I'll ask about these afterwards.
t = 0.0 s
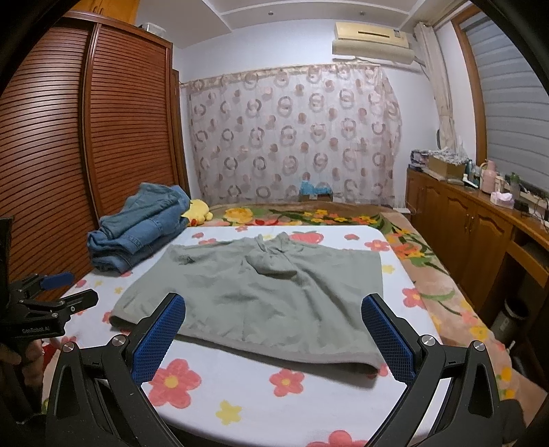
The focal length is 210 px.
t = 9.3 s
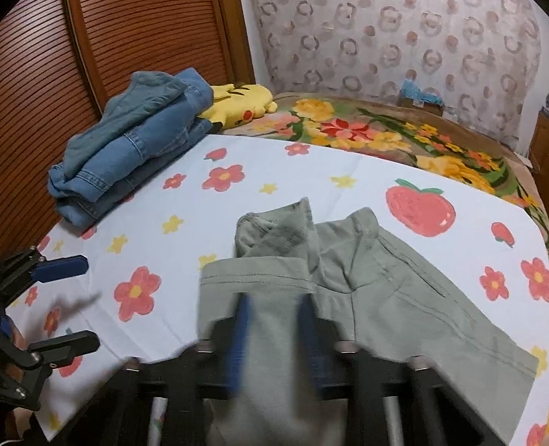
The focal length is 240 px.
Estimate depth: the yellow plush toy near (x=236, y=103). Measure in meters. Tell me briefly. Around 0.96 metres.
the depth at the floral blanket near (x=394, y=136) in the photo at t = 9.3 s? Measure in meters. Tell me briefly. About 0.82 metres from the camera.
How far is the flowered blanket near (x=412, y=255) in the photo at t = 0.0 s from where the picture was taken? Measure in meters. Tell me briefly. About 0.74 metres.
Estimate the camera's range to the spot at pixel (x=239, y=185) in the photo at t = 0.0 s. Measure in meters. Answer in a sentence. I'd estimate 2.23 metres.
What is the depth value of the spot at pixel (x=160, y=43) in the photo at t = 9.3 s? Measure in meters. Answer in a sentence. It's 0.75 metres away.
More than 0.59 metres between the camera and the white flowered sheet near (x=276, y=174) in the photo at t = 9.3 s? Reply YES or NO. NO
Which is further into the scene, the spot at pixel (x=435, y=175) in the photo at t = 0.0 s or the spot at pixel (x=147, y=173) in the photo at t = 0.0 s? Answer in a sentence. That would be the spot at pixel (x=435, y=175) in the photo at t = 0.0 s.
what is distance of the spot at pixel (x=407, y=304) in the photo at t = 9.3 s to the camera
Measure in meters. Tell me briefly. Estimated at 0.15 metres.
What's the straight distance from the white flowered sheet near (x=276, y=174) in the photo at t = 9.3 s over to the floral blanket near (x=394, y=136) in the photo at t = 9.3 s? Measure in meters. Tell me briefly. Roughly 0.73 metres in a straight line.
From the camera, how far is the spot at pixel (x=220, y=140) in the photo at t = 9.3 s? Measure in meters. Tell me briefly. Around 0.42 metres.
